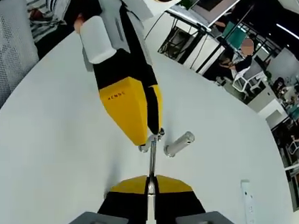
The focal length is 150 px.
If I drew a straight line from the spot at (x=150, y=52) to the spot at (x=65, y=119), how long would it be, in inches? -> About 15.2 in
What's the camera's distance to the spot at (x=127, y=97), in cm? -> About 10.0 cm
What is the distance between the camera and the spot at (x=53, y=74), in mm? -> About 257 mm
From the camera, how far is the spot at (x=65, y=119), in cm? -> About 22.1 cm
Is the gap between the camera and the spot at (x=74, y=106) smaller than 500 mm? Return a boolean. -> True
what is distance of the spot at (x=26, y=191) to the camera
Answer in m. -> About 0.126 m
